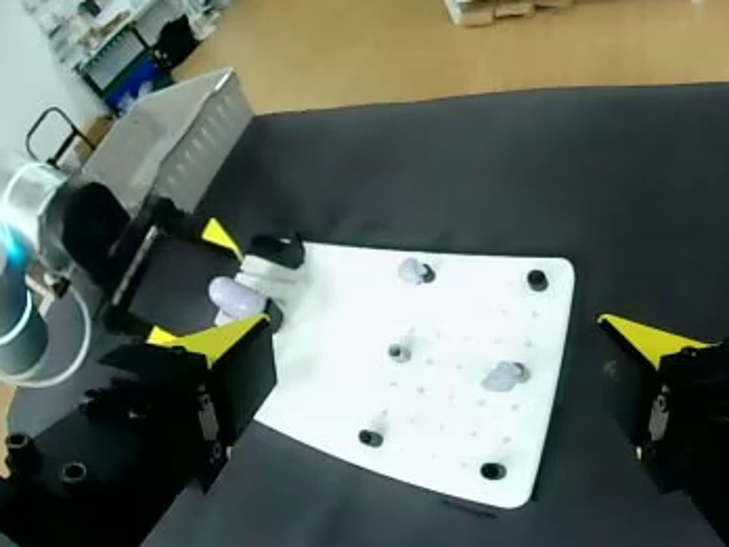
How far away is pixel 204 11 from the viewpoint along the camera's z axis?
397.3cm

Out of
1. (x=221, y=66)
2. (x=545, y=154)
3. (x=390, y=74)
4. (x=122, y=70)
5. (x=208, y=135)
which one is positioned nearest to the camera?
(x=545, y=154)

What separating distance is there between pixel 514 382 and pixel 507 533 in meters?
0.093

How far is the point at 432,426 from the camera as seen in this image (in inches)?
10.31

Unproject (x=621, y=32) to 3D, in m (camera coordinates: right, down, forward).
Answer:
(0.967, -0.892, 1.296)

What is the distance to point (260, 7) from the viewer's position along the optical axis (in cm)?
355.5

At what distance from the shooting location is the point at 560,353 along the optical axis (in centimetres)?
24.1

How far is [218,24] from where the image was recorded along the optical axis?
4008 mm

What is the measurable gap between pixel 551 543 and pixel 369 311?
0.203m

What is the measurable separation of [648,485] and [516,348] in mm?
117

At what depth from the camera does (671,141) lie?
26.0 centimetres

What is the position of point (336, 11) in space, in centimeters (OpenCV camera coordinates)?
(-24.7, -170.7, 258.2)

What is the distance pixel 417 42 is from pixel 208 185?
5.630ft

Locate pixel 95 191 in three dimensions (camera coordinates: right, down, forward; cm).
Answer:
(-22.9, -5.2, 32.0)

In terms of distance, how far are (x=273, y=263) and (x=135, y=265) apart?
5.09 inches

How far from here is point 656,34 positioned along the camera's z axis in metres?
1.200

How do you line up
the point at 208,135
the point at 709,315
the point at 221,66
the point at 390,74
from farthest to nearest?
the point at 221,66 > the point at 390,74 > the point at 208,135 > the point at 709,315

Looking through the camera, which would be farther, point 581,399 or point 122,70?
point 122,70

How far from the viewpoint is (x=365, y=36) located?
217.4 centimetres

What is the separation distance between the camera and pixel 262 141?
55.4 centimetres

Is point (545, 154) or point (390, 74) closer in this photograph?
point (545, 154)

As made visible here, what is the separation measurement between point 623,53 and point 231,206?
1.474 meters

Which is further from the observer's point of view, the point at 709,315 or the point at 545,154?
the point at 545,154
